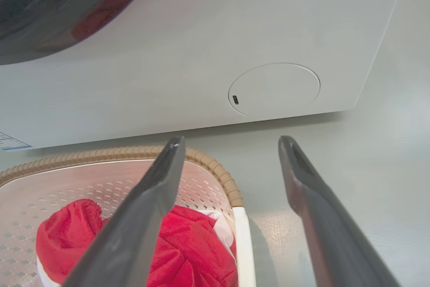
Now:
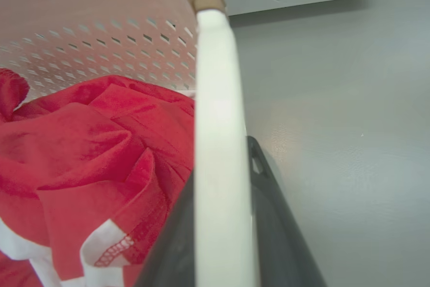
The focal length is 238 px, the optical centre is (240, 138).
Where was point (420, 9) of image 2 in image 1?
[342, 188]
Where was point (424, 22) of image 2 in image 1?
[345, 198]
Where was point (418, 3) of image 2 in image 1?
[340, 183]
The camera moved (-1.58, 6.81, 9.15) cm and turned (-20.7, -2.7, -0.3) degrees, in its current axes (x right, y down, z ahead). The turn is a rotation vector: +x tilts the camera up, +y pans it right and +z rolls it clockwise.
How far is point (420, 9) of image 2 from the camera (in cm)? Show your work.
In image 1: (342, 188)
Lens distortion: too large to triangulate
Depth ≈ 20.4 cm
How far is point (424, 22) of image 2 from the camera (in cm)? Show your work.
In image 1: (345, 198)
Lens distortion: too large to triangulate
Depth ≈ 20.1 cm
